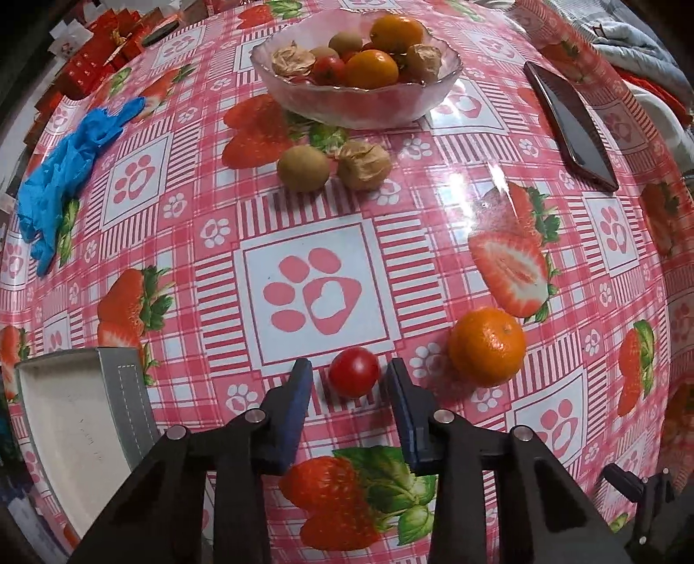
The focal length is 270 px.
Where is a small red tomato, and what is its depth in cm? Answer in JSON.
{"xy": [353, 372], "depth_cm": 11.8}
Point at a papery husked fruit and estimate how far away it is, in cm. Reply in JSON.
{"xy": [363, 166], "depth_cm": 12.8}
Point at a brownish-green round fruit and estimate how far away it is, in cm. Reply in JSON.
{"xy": [304, 168], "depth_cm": 12.8}
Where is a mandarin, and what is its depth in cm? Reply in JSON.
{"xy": [486, 345], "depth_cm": 10.7}
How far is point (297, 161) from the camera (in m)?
0.127
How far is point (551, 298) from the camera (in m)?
0.137
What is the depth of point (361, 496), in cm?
12.1
